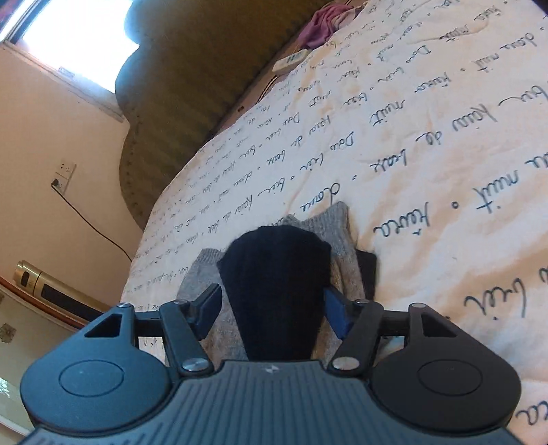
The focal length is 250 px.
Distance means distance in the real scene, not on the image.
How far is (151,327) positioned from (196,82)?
3.797 feet

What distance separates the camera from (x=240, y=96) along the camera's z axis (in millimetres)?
1070

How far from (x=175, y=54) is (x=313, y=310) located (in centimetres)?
119.6

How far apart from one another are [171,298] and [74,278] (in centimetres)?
91.6

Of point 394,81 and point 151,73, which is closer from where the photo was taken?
point 394,81

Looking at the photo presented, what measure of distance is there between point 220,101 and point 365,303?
3.800 feet

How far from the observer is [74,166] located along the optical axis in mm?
889

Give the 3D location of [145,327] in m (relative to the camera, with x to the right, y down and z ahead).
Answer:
(-0.046, 0.035, 0.081)

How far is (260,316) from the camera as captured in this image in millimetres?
145

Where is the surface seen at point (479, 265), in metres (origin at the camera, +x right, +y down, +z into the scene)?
(0.106, 0.018, 0.098)

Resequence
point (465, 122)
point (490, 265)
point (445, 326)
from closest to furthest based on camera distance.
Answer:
point (445, 326) < point (490, 265) < point (465, 122)

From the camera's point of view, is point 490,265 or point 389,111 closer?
point 490,265

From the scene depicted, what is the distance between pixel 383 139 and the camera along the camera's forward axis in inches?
7.94

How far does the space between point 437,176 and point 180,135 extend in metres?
1.085

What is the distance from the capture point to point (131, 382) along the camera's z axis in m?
0.046

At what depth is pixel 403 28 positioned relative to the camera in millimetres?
237

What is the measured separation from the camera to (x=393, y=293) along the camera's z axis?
13.4 cm

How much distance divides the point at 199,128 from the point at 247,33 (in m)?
0.542

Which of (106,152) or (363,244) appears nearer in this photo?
(363,244)

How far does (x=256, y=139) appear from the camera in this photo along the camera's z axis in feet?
1.456

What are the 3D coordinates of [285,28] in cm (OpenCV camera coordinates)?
(7.1, -103.8, 101.8)

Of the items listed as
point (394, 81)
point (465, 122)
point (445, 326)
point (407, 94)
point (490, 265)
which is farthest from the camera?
point (394, 81)

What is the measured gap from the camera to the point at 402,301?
0.127m
